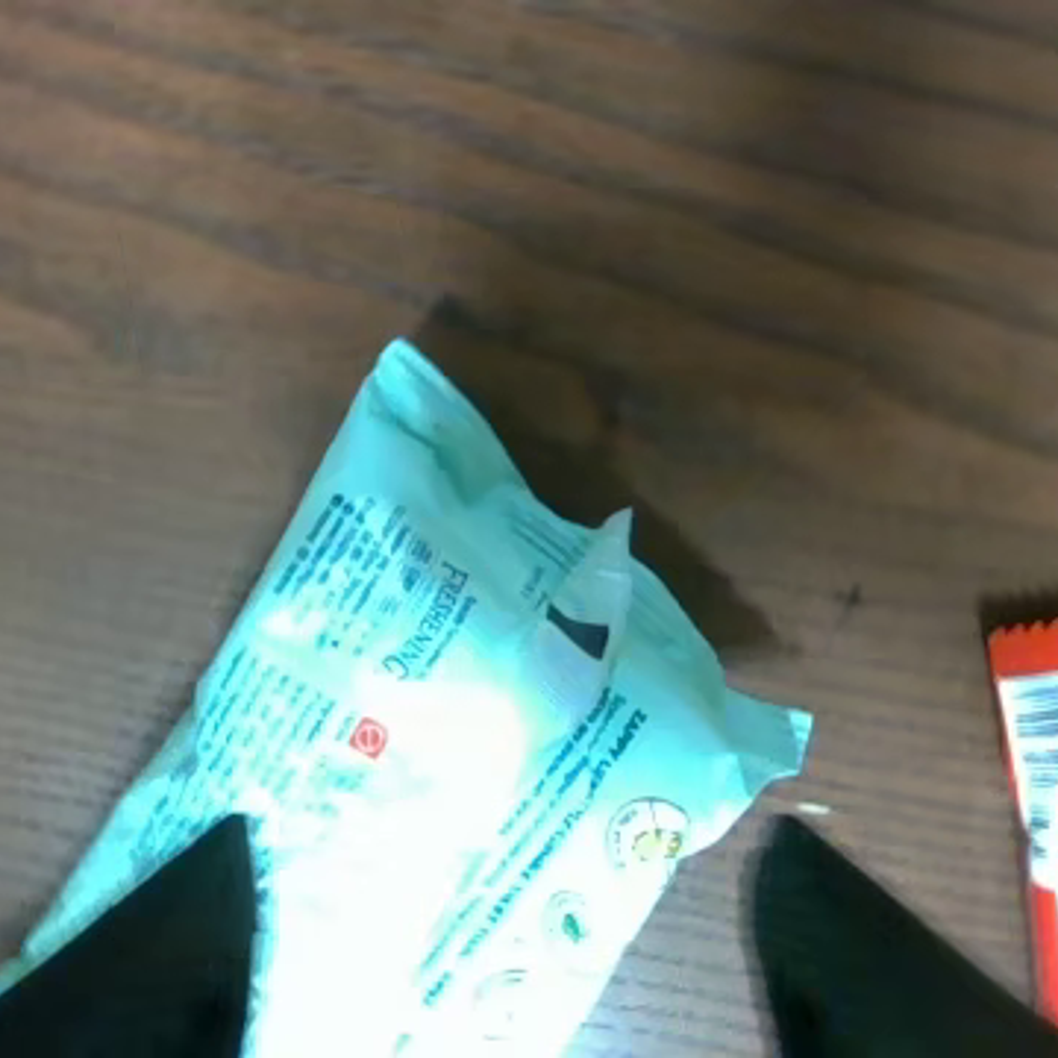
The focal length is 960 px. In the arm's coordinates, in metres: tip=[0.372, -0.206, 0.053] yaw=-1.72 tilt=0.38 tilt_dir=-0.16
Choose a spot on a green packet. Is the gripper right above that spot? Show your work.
Green packet: pixel (468, 724)
Where the gripper would land: (487, 757)
Offset right in the picture ~ -0.003 m
Offset up in the picture ~ 0.005 m
Picture right, in the arm's axes = (cos(yaw), sin(yaw)) = (cos(-1.72), sin(-1.72)) = (-0.149, -0.989)
Picture up, in the arm's axes = (-sin(yaw), cos(yaw)) = (0.989, -0.149)
Move = offset right * picture right + offset up * picture up = -0.003 * (-0.149, -0.989) + 0.005 * (0.989, -0.149) = (0.005, 0.002) m
New position = tip + move = (0.372, -0.206) + (0.005, 0.002) = (0.377, -0.204) m
Length of the move = sqrt(0.005**2 + 0.002**2) = 0.005 m
Lined up (within 0.02 m)? 0.005 < 0.02, so yes
